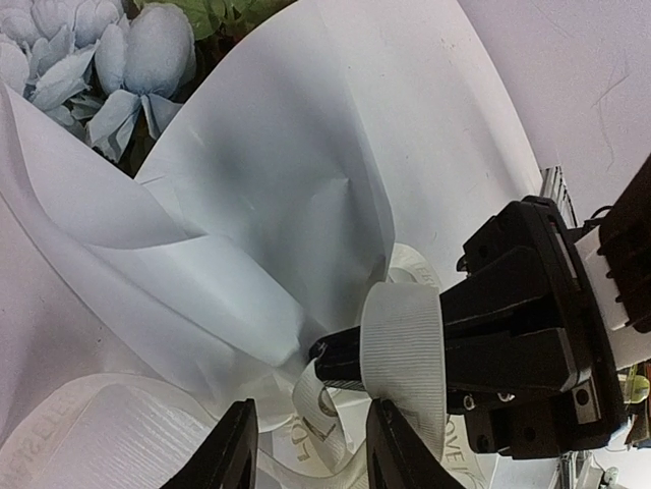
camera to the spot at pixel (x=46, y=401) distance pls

Approximately 5 in.

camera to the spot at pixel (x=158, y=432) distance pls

Approximately 6 in.

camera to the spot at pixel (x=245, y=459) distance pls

Approximately 3 in.

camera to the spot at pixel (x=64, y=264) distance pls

Approximately 5 in.

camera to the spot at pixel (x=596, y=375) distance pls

Approximately 3 in.

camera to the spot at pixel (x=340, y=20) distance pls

Approximately 10 in.

